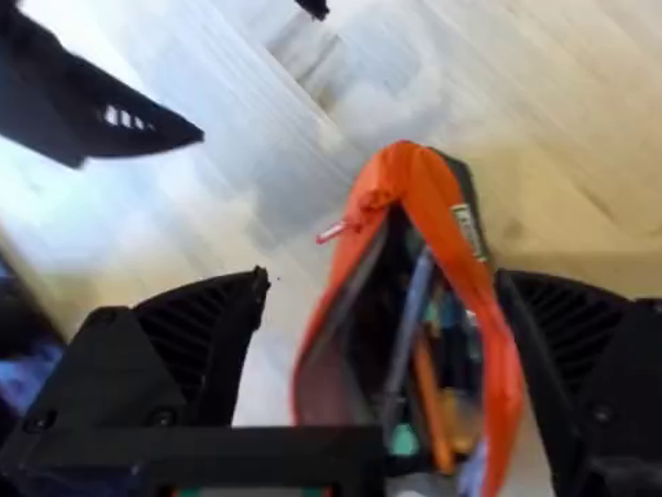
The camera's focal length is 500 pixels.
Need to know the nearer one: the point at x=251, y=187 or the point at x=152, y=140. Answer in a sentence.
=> Pretty sure it's the point at x=152, y=140.
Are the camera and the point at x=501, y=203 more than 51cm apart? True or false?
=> false
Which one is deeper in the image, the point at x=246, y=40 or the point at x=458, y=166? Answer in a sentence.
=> The point at x=246, y=40 is the more distant one.
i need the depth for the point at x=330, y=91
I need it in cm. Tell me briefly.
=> 37.6cm, roughly.
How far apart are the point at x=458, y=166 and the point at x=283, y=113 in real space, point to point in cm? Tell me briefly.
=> Best guess: 14.1cm.
